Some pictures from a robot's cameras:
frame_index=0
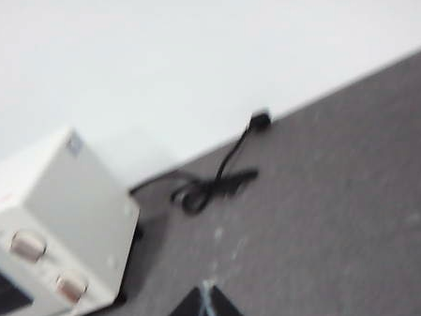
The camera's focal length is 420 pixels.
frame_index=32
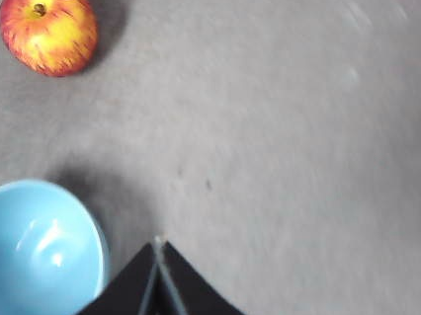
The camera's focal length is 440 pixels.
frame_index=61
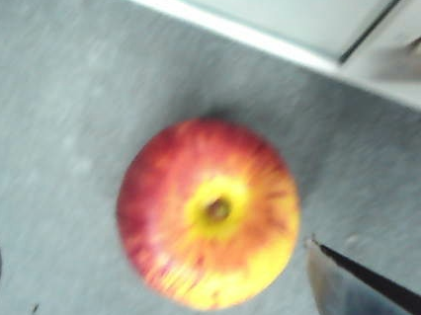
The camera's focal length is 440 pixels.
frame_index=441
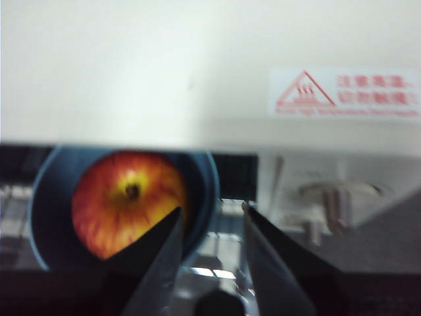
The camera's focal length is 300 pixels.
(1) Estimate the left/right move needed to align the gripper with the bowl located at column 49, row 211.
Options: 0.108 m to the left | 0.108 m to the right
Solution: 0.108 m to the left
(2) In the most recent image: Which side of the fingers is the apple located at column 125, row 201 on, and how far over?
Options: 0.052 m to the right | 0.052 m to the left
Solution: 0.052 m to the left
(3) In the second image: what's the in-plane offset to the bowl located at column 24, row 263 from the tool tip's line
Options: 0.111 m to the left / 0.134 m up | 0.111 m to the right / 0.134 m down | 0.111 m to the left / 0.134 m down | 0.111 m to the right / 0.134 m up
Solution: 0.111 m to the left / 0.134 m down
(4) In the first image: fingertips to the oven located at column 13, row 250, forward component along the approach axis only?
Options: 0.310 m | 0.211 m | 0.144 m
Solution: 0.310 m
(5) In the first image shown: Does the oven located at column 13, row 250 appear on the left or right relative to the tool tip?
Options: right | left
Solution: left
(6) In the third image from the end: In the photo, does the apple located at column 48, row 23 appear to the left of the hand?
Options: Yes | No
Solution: Yes
